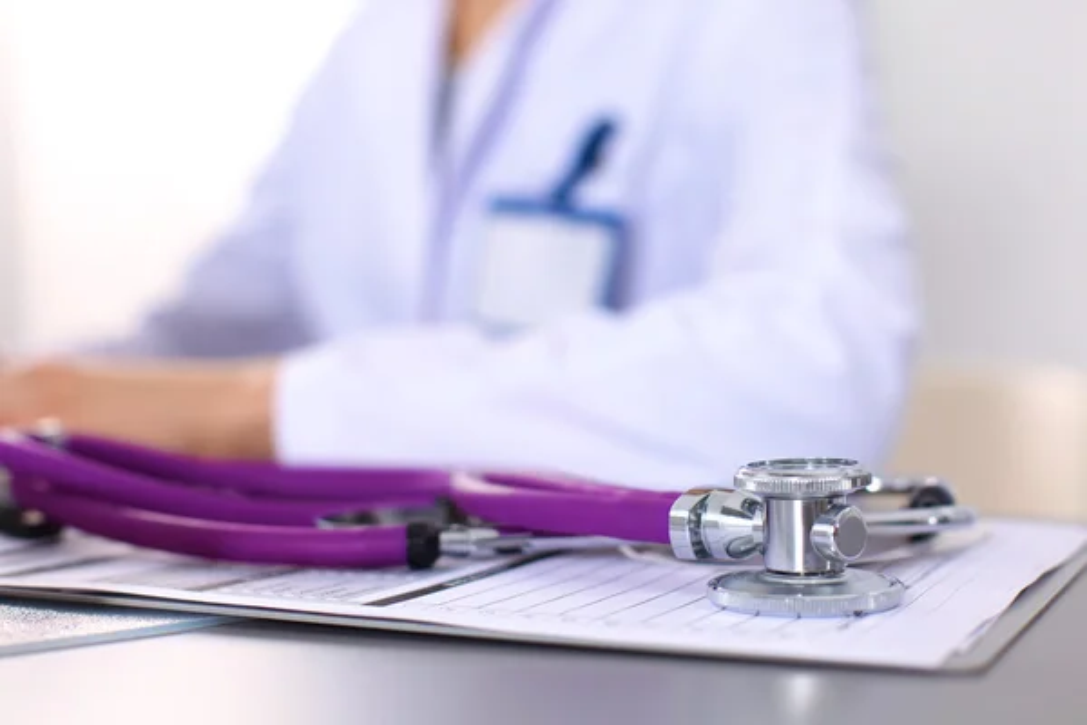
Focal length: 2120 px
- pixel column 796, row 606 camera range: 21.4 in
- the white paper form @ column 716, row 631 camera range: 21.0 in
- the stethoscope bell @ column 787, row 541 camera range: 21.6 in
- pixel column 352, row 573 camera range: 23.5 in
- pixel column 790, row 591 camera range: 21.6 in
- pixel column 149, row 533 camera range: 24.2 in
